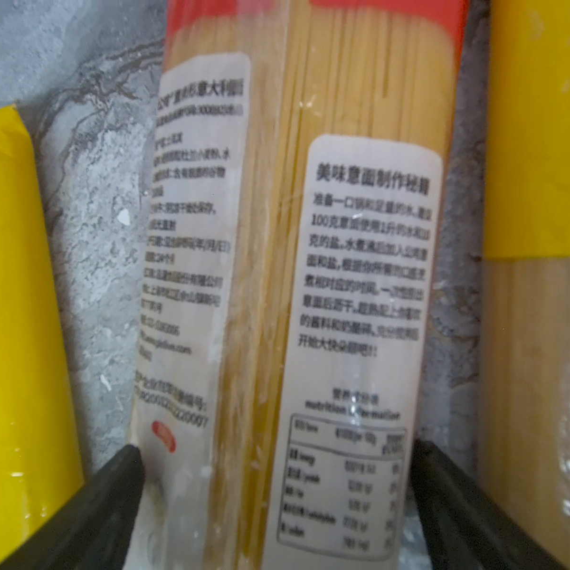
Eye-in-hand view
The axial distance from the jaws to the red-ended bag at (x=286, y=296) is 6 mm.
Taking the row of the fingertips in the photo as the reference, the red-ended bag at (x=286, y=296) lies above it.
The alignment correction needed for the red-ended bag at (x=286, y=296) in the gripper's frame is 1 mm right and 50 mm up.
